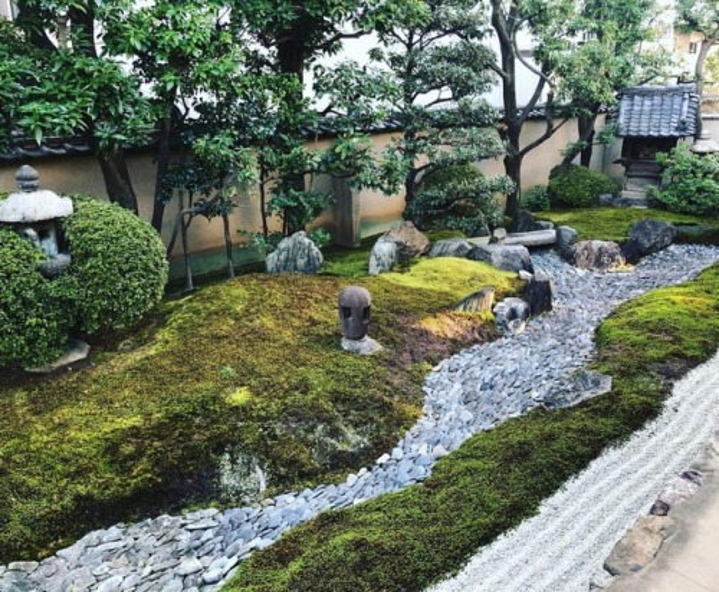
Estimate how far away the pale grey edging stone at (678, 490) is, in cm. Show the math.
Endpoints: (658, 499), (702, 482)
Real size ≈ 31.7 cm
Apparent size = √((702 - 658)² + (499 - 482)²) = 47 px
Focal length ≈ 630 px
Depth = focal length · real size / apparent size = 630 · 31.7 / 47 = 424.9 cm
